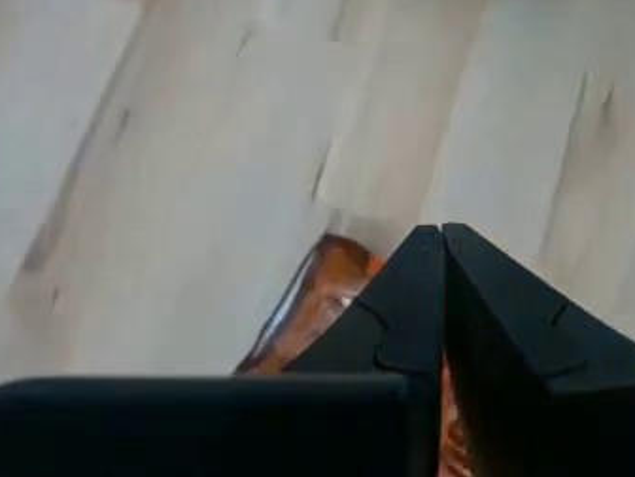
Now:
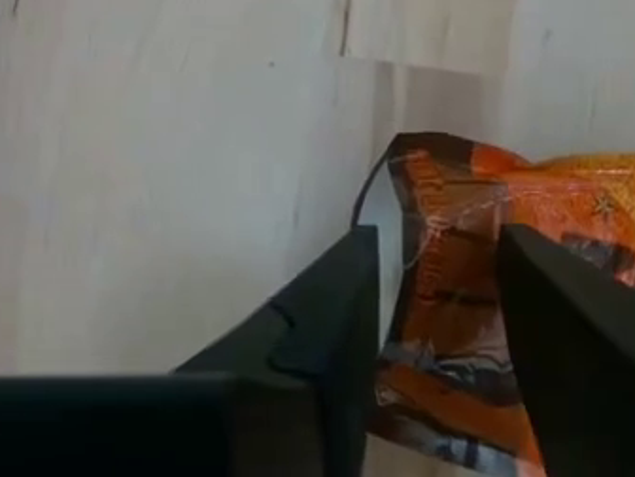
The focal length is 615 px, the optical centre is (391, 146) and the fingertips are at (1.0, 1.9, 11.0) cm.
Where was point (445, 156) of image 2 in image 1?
[353, 257]
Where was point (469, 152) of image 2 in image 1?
[367, 261]
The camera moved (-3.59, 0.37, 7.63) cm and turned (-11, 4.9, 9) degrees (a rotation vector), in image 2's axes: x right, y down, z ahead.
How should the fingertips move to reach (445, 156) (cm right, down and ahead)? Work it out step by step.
Match in image 1: (353, 257)
Lens distortion: small
With the camera's turn undone = (353, 257) rotated by (11, -4.9, -9) degrees = (309, 147)
Disparity in x = 309 - 445 = -136 px
Pixels from centre = 309 - 391 = -82 px
Depth = (focal length * move right - pixels from centre * move ahead) / disparity = (615 * (-3.59) - (-82) * 7.63) / (-136) = (-2207.85 - (-625.66)) / (-136) = -1582.19 / (-136) = 11.6 cm
Right of the camera = (x - centre x) * depth / focal length = (445 - 391) * 11.6 / 615 = 1.0 cm
Down from the camera = (y - centre y) * depth / focal length = (156 - 146) * 11.6 / 615 = 0.2 cm
From the fingertips = (right, down, depth) - fingertips = (1.0, 0.2, 11.6) - (1.0, 1.9, 11.0) = (0.0, -1.7, 0.6) cm
Between the fingers? maybe
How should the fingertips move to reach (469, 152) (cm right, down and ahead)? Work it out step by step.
Match in image 1: (367, 261)
Lens distortion: small
With the camera's turn undone = (367, 261) rotated by (11, -4.9, -9) degrees = (324, 149)
Disparity in x = 324 - 469 = -145 px
Pixels from centre = 324 - 391 = -67 px
Depth = (focal length * move right - pixels from centre * move ahead) / disparity = (615 * (-3.59) - (-67) * 7.63) / (-145) = (-2207.85 - (-511.21)) / (-145) = -1696.64 / (-145) = 11.7 cm
Right of the camera = (x - centre x) * depth / focal length = (469 - 391) * 11.7 / 615 = 1.5 cm
Down from the camera = (y - centre y) * depth / focal length = (152 - 146) * 11.7 / 615 = 0.1 cm
From the fingertips = (right, down, depth) - fingertips = (1.5, 0.1, 11.7) - (1.0, 1.9, 11.0) = (0.5, -1.8, 0.7) cm
Between the fingers? maybe
